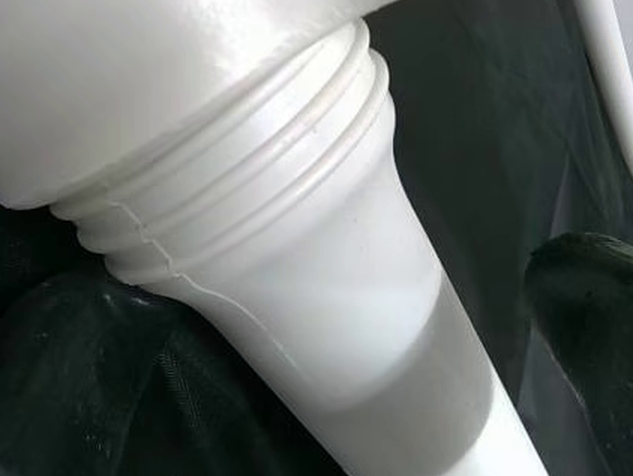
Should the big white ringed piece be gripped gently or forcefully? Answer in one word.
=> Gently
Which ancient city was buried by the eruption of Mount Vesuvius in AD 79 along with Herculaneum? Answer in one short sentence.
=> Pompeii was buried along with Herculaneum.
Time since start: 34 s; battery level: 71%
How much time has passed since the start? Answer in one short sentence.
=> 34 seconds have passed since the start.
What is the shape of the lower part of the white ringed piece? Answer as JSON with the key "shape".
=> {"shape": "cylindrical"}
Tell me the distance from the camera to the table leg at pixel (312, 308). (Unit: centimeters) Number only.
=> 8.2
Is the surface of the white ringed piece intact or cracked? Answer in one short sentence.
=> It is cracked, with a thin line running across the rings and down the side.
